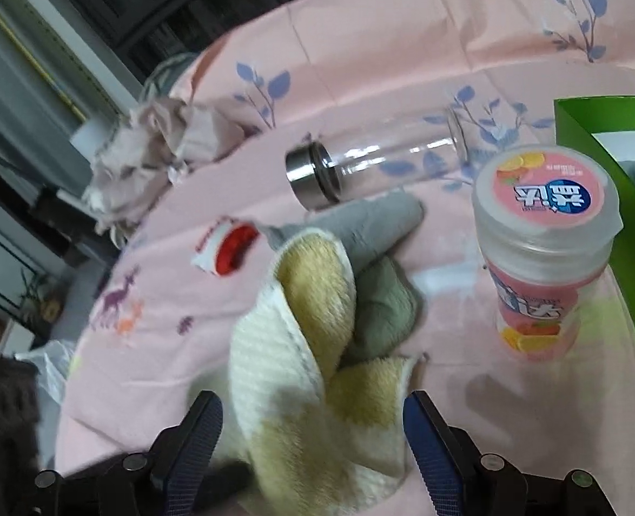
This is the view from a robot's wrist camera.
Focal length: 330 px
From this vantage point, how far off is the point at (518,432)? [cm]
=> It's roughly 12.9 centimetres from the lens.
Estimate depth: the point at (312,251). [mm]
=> Roughly 184 millimetres from the viewpoint.
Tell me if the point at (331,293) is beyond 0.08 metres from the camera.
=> Yes.
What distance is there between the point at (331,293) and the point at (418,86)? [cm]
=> Looks like 38.8 centimetres.
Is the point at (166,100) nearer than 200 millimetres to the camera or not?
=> No.
